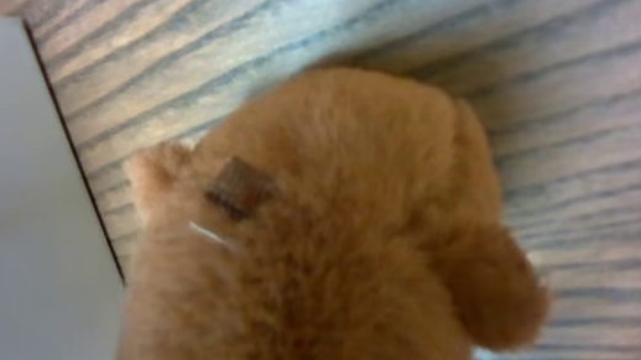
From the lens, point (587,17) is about 9.1 cm away.
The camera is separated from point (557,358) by 11.9 cm.
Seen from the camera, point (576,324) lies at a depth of 11.5 cm.
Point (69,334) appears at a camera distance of 11.1 cm.
